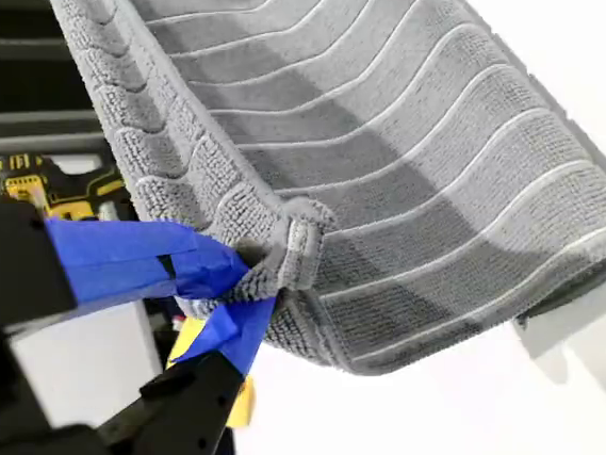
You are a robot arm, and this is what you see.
Depth reading at the spot at pixel (601,115)? Measure in inches.
Answer: 6.3
Is the spot at pixel (463,378) nearer to the camera than the spot at pixel (117,371), or the other way round?
Answer: spot at pixel (463,378)
Estimate the distance from the camera to the spot at pixel (574,2). Measure in inches.
Answer: 6.3
